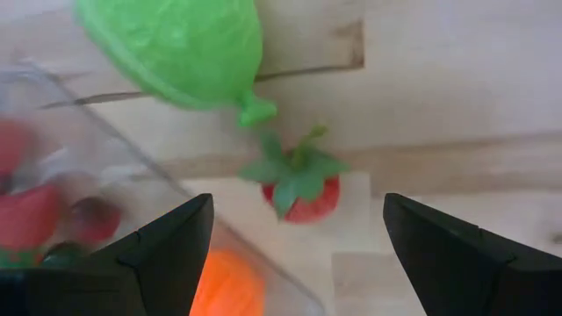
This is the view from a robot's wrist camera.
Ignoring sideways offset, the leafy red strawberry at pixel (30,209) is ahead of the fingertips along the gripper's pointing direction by 1.4 inches.
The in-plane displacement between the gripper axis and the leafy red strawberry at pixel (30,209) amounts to 5.7 inches to the left and 1.0 inches down.
